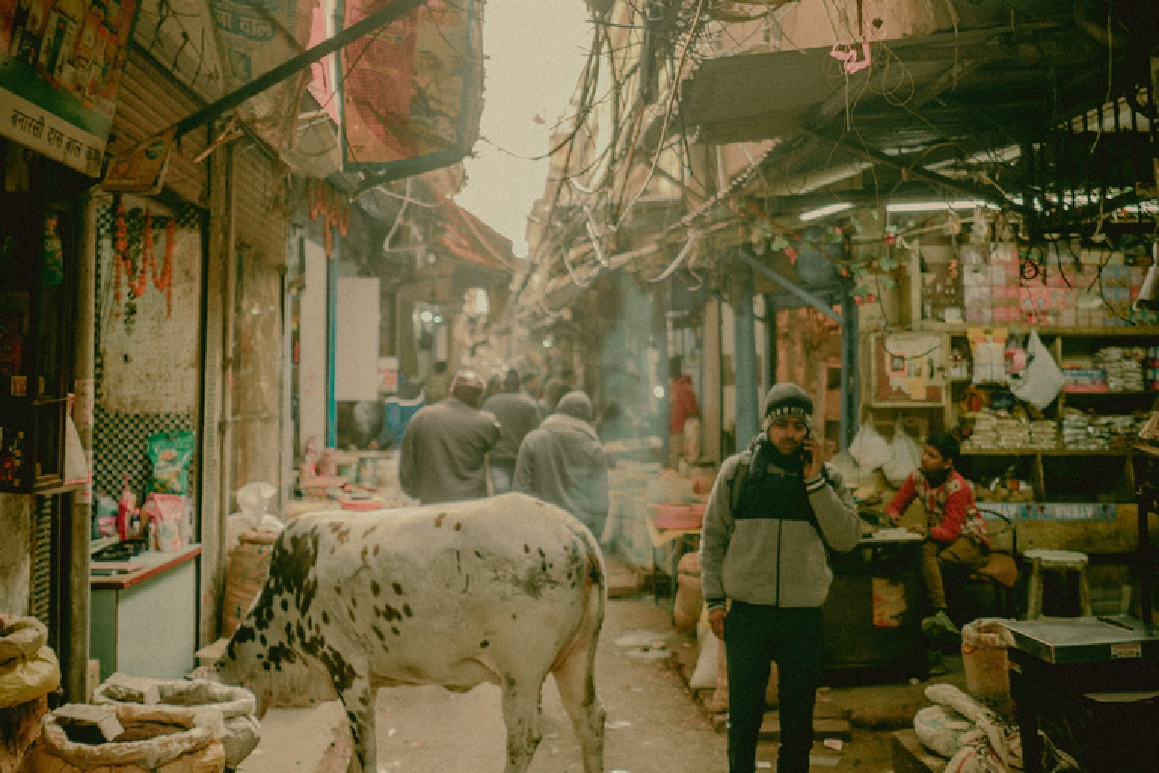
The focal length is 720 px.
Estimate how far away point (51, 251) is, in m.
3.506
